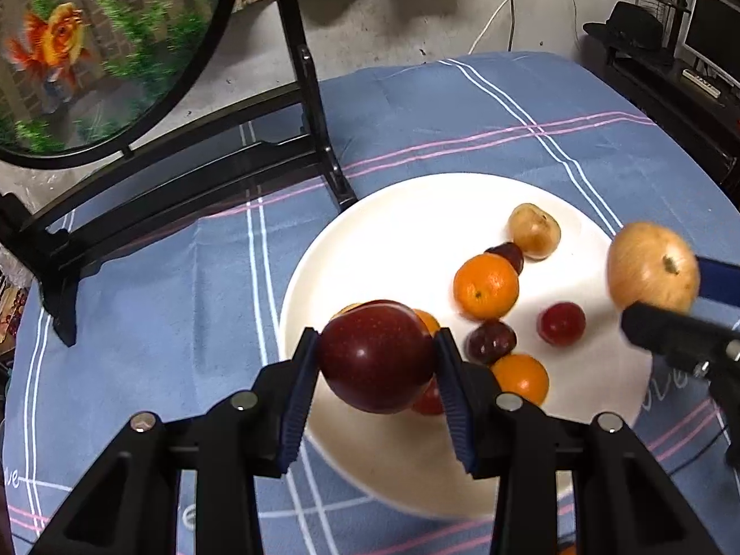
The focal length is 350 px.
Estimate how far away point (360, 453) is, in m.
0.174
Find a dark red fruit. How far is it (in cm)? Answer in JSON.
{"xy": [561, 323], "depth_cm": 19.9}
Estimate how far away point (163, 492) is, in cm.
4.9
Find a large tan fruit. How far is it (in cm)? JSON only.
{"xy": [652, 267], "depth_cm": 9.7}
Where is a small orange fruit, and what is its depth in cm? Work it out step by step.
Location: (486, 282)
Edges: (460, 307), (513, 267)
Apparent size = √((513 − 460)² + (307 − 267)²) = 66 px
Real size ≈ 4.3 cm
Distance = focal length × real size / apparent size = 350 × 4.3 / 66 = 22.8 cm
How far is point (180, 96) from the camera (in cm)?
23.0
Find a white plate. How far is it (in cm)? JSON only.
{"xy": [401, 244], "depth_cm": 27.3}
